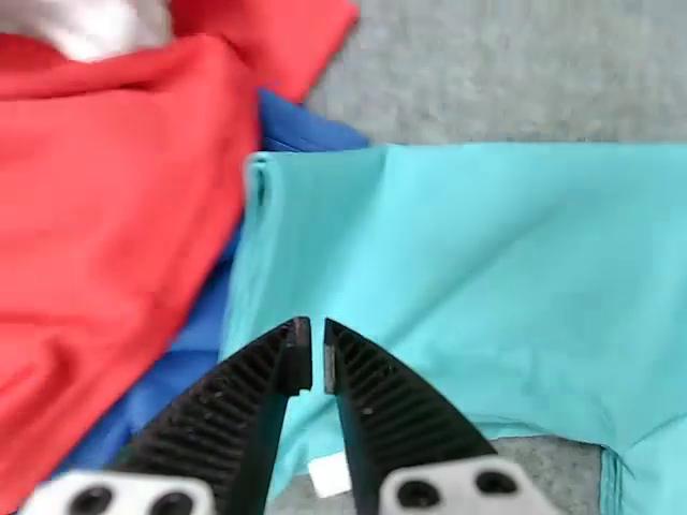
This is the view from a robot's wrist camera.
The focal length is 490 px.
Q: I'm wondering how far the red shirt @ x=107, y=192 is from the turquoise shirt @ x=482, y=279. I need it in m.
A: 0.160
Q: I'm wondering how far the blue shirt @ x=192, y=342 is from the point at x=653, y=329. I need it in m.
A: 0.209
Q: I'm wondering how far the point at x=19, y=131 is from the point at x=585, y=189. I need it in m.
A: 0.234
